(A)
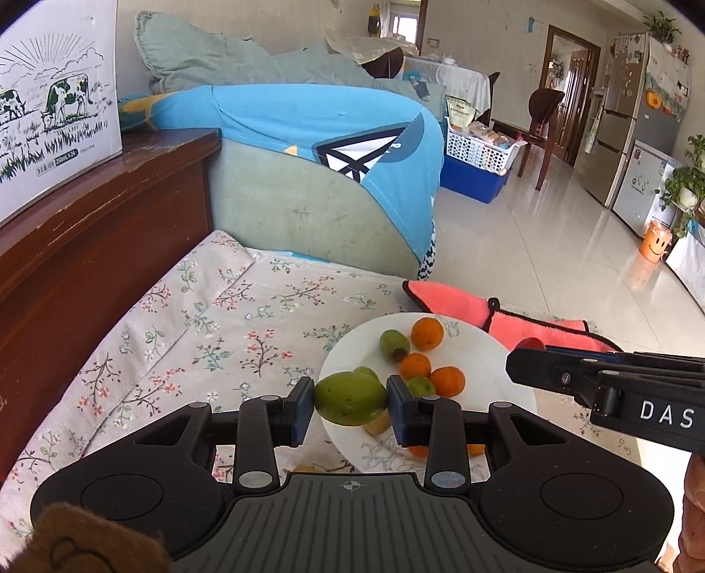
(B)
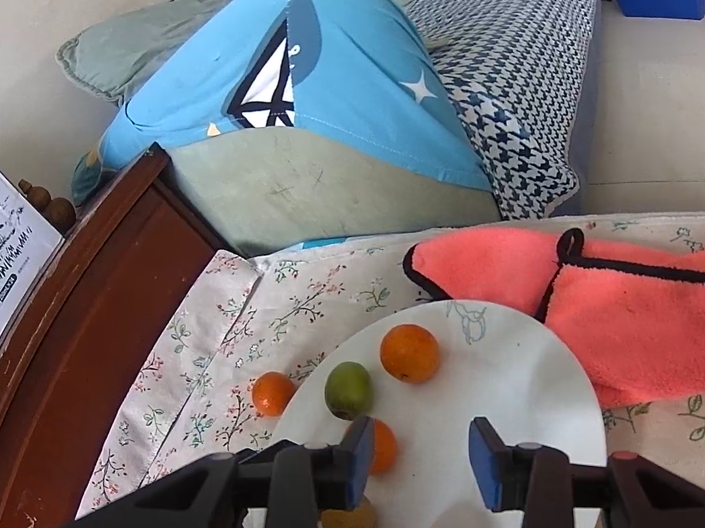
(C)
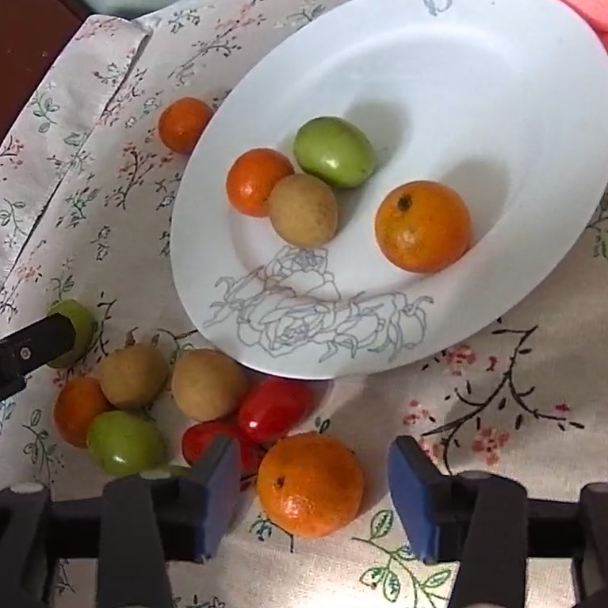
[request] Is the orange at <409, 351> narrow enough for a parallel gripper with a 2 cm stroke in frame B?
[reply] Nope
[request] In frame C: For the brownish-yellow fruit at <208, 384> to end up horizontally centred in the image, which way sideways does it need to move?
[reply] right
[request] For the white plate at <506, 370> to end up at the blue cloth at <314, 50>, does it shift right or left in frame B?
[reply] left
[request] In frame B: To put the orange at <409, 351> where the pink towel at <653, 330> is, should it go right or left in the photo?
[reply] right
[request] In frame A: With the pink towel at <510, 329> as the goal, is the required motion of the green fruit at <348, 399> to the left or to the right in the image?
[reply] right
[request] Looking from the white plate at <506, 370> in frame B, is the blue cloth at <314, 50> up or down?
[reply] up
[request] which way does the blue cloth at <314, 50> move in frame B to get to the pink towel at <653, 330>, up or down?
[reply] down
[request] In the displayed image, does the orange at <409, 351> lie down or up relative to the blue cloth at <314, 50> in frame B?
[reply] down
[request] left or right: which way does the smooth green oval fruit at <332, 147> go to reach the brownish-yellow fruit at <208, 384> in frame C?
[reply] left
